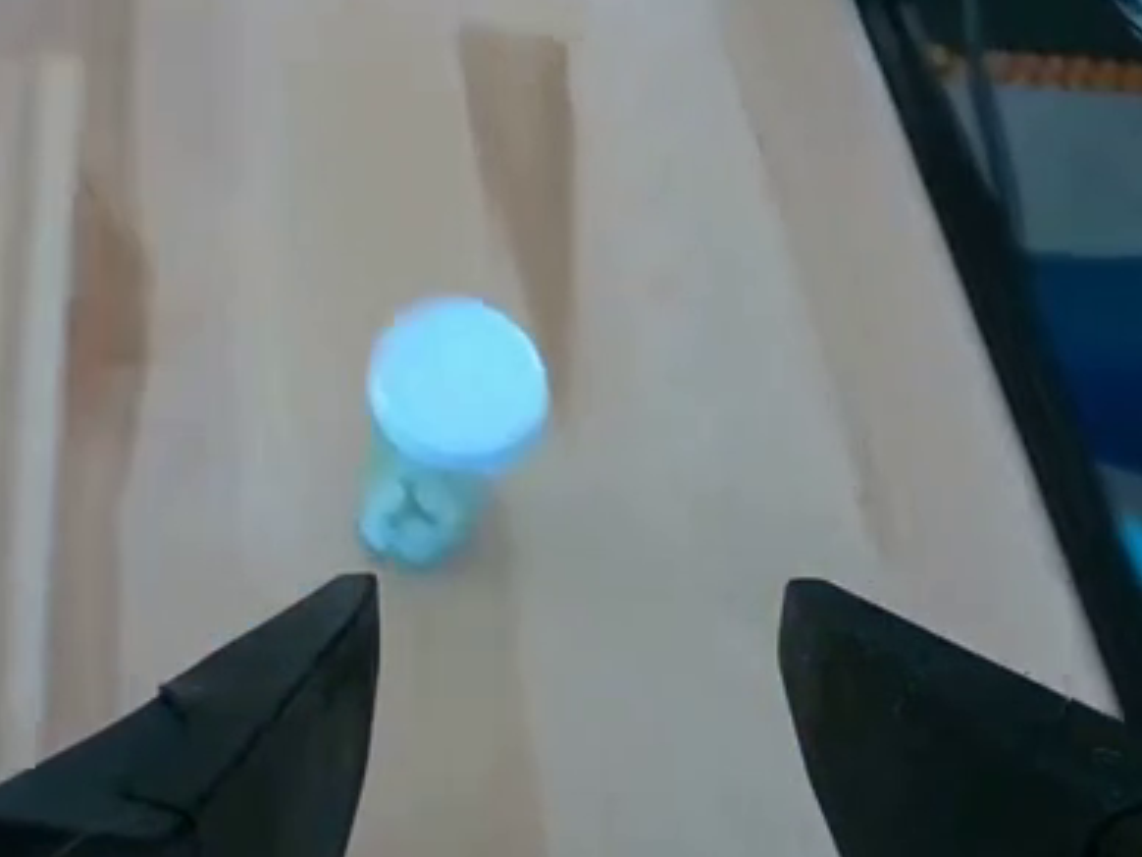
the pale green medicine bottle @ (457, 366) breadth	1 in
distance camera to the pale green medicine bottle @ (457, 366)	6 in
